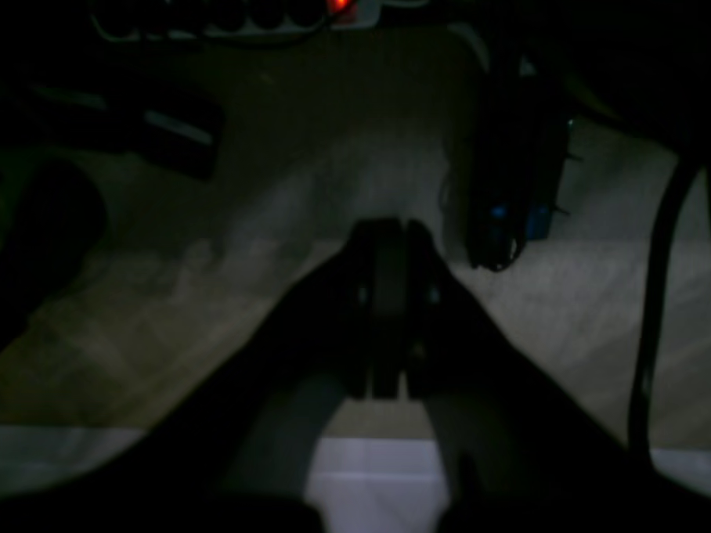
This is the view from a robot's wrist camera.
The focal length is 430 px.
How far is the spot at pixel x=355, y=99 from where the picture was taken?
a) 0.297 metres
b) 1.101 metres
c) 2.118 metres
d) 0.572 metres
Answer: d) 0.572 metres
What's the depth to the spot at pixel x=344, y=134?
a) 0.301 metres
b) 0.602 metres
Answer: b) 0.602 metres
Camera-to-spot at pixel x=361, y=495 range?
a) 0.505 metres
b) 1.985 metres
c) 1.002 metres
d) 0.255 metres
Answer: c) 1.002 metres
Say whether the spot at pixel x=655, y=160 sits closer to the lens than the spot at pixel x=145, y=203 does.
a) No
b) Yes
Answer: b) Yes
